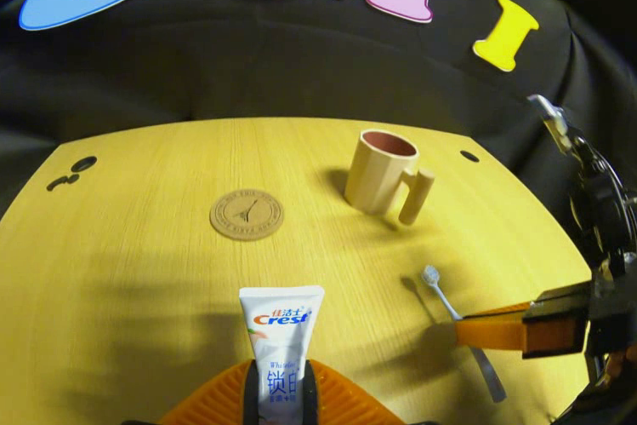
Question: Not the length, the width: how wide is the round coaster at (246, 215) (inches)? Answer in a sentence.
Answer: A grasp on the round coaster at (246, 215) requires a jaw opening of about 3.4 inches.

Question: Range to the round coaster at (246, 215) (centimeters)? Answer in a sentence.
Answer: From the lens, the round coaster at (246, 215) is about 31.8 centimeters away.

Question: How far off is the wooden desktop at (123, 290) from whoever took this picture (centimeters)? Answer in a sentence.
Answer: From the viewpoint of this photo, the wooden desktop at (123, 290) is 23.7 centimeters away.

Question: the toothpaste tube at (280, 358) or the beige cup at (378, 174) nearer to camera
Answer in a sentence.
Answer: Comparing the toothpaste tube at (280, 358) and the beige cup at (378, 174), the smaller distance from the camera belongs to the toothpaste tube.

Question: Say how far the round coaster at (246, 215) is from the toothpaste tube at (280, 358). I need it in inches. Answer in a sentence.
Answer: The distance of the round coaster at (246, 215) from the toothpaste tube at (280, 358) is about 8.7 inches.

